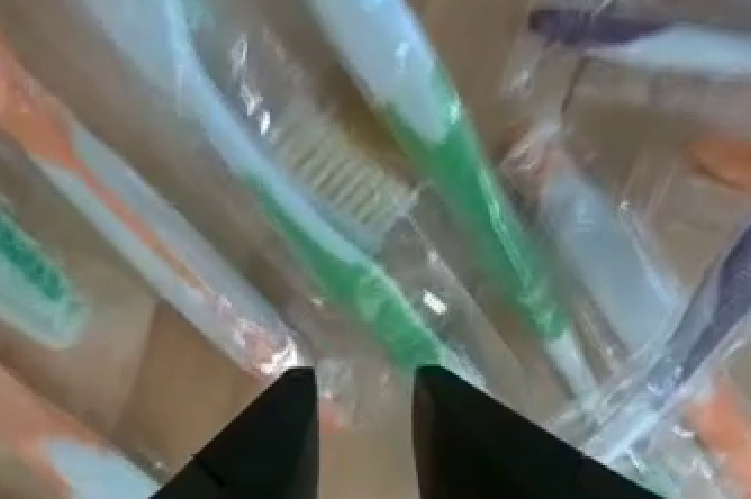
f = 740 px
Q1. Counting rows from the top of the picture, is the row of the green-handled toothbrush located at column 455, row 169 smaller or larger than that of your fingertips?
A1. Smaller.

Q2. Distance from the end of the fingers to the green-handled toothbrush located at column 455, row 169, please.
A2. About 5.2 cm.

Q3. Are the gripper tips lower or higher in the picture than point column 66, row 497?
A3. Higher.

